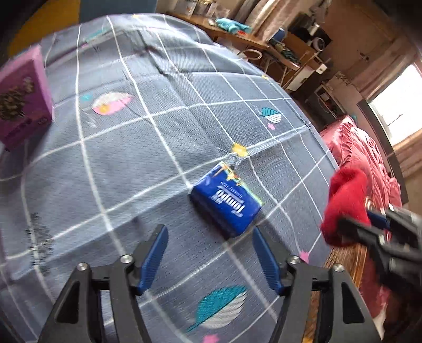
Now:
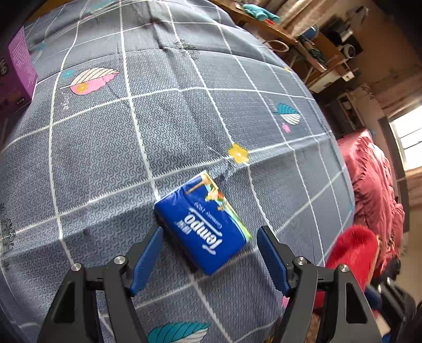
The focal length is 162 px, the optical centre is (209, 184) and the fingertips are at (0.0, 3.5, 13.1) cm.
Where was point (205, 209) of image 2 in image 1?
[229, 185]
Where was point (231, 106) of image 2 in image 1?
[227, 115]
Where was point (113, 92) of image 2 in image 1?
[133, 112]
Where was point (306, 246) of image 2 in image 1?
[307, 214]
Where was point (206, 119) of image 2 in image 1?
[211, 127]
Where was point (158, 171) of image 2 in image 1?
[186, 167]
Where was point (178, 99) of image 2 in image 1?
[188, 114]
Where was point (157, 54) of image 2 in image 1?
[160, 79]
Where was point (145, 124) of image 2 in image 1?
[168, 135]
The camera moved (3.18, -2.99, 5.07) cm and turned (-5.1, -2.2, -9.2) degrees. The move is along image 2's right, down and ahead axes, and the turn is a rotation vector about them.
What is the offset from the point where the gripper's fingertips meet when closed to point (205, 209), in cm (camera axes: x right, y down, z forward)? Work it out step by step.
Same point in image 1: (229, 185)
Lens distortion: small
With the camera's turn undone = (229, 185) rotated by (5.1, 2.2, 9.2) degrees = (236, 174)
Disparity in y = 174 - 209 = -35 px
Pixels from centre = 174 - 184 = -10 px
Depth = (focal length * move down - pixels from centre * move ahead) / disparity = (162 * (-2.99) - (-10) * 5.07) / (-35) = (-484.38 - (-50.7)) / (-35) = -433.68 / (-35) = 12.4 cm
Right of the camera = (x - centre x) * depth / focal length = (205 - 209) * 12.4 / 162 = -0.3 cm
Down from the camera = (y - centre y) * depth / focal length = (209 - 184) * 12.4 / 162 = 1.9 cm
Offset = (right, down, depth) - fingertips = (-0.3, 1.9, 12.4) - (0.0, 3.5, 13.1) = (-0.3, -1.6, -0.7) cm
Between the fingers? maybe
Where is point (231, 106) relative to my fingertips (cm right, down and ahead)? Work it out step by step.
Same point in image 1: (227, 115)
Lens distortion: small
With the camera's turn undone = (227, 115) rotated by (5.1, 2.2, 9.2) degrees = (247, 101)
Disparity in x = 247 - 231 = 16 px
Pixels from centre = 247 - 209 = 38 px
Depth = (focal length * move right - pixels from centre * move ahead) / disparity = (162 * 3.18 - 38 * 5.07) / 16 = (515.16 - 192.66) / 16 = 322.5 / 16 = 20.2 cm
Right of the camera ≈ 3.0 cm
Down from the camera ≈ -10.6 cm
Offset = (right, down, depth) - fingertips = (3.0, -10.6, 20.2) - (0.0, 3.5, 13.1) = (3.0, -14.1, 7.1) cm
Between the fingers? no
